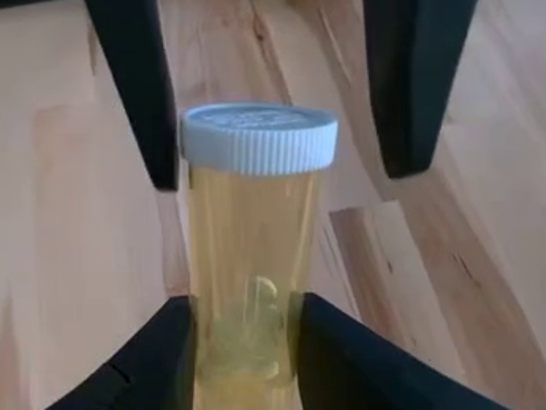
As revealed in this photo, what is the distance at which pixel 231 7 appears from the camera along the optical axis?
39.2 centimetres

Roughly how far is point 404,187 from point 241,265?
25.1 cm

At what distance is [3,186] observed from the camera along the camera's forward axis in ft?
1.000

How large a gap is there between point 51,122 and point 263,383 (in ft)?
0.945

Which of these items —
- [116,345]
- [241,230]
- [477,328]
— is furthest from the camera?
[477,328]

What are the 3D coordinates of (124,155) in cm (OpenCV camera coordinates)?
(-9.6, -3.2, 32.3)

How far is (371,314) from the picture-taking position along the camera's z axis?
0.288m

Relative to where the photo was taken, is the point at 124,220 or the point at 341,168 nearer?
the point at 124,220

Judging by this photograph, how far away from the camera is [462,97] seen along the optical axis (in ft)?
1.201

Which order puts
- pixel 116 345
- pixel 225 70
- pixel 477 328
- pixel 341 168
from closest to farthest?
pixel 116 345, pixel 477 328, pixel 341 168, pixel 225 70

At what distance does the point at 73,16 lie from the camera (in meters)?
0.377

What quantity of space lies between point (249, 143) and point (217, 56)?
0.302 m

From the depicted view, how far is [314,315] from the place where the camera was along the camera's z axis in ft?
0.313

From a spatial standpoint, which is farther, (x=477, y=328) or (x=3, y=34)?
(x=3, y=34)

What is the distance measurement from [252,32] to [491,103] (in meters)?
0.170

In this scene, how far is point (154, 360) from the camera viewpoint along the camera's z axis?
7.2 cm

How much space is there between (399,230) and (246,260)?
235mm

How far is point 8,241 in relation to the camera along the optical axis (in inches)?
11.31

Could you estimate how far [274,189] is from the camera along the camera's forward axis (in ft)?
0.291

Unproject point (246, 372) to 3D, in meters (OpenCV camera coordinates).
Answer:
(-0.005, 0.032, 0.097)

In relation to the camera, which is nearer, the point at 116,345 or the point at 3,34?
the point at 116,345

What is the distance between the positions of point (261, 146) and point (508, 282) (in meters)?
0.262

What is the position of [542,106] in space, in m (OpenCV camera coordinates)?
(0.174, -0.064, 0.367)
